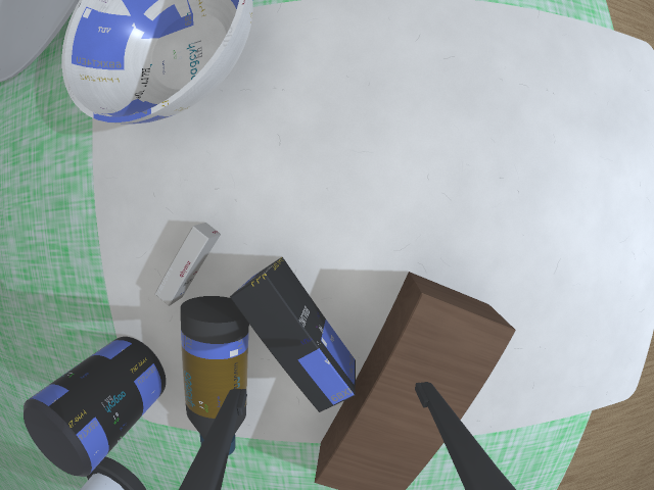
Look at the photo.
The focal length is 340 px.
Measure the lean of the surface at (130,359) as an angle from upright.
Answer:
0°.
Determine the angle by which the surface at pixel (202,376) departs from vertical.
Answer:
89°.
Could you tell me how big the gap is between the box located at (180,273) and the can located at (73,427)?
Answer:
62 millimeters.
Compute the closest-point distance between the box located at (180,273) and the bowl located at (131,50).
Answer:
73 millimeters.
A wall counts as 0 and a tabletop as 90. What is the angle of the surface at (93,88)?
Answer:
16°.
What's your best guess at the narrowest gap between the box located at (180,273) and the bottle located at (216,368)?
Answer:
9 millimeters.
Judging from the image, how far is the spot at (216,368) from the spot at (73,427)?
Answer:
107 millimeters.
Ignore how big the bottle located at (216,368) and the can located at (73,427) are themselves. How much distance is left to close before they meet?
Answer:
32 millimeters.
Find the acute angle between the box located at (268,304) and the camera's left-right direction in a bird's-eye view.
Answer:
56°.
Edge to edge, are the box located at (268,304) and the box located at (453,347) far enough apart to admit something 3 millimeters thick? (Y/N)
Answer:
Y.
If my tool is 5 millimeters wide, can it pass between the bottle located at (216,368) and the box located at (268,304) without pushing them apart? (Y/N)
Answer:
Y.
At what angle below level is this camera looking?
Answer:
79°.
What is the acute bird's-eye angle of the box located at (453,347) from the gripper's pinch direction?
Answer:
68°.
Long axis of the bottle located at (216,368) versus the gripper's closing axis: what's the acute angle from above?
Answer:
83°.
